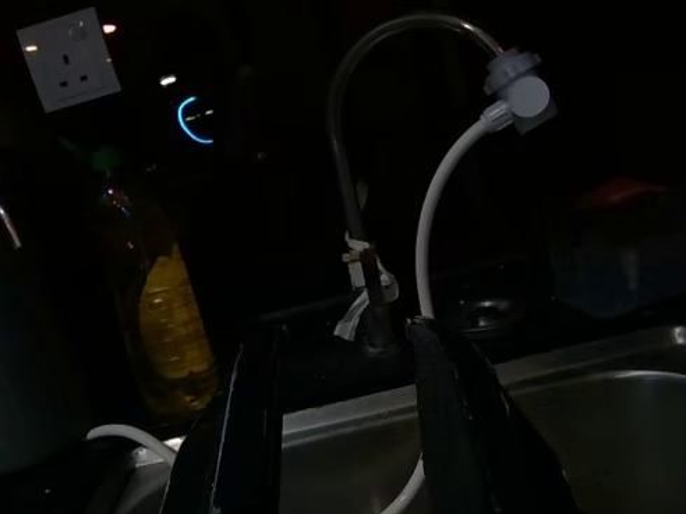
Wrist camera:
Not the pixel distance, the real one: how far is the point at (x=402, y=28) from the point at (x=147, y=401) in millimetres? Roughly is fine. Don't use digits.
Four hundred eleven millimetres.

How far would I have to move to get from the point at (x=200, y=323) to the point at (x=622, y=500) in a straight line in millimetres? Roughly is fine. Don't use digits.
Three hundred ninety-nine millimetres.

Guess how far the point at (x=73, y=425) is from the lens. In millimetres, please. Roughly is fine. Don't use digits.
Four hundred ninety-three millimetres.

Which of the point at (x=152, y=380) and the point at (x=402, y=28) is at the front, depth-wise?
The point at (x=402, y=28).

